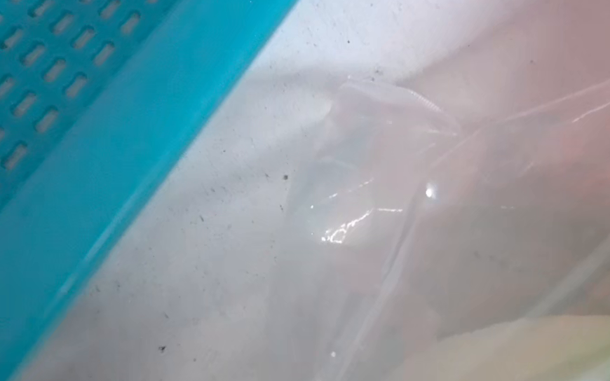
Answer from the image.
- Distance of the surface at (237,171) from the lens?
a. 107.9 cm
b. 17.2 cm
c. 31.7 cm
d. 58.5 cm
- b. 17.2 cm
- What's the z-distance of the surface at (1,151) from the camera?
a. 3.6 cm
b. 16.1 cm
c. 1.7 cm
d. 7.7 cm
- b. 16.1 cm
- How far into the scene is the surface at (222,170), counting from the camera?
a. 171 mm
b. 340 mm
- a. 171 mm
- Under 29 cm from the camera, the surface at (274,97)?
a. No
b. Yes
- b. Yes
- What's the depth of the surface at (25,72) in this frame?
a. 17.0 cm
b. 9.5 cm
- a. 17.0 cm
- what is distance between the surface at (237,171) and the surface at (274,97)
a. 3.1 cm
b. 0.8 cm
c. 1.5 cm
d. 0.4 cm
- a. 3.1 cm
